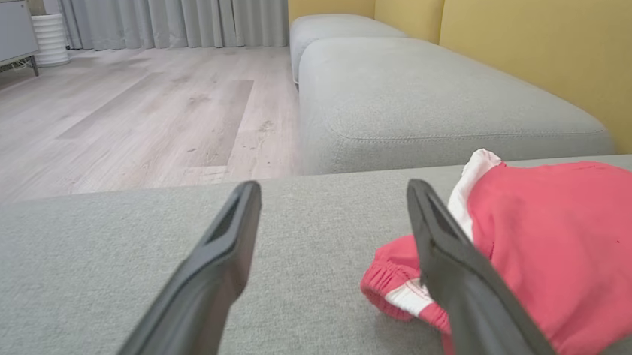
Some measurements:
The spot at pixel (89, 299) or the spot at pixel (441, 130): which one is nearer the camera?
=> The spot at pixel (89, 299)
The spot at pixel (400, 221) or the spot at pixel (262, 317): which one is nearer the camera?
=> The spot at pixel (262, 317)
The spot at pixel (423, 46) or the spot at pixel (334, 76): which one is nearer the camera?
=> The spot at pixel (334, 76)
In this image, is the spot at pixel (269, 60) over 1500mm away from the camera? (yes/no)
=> Yes
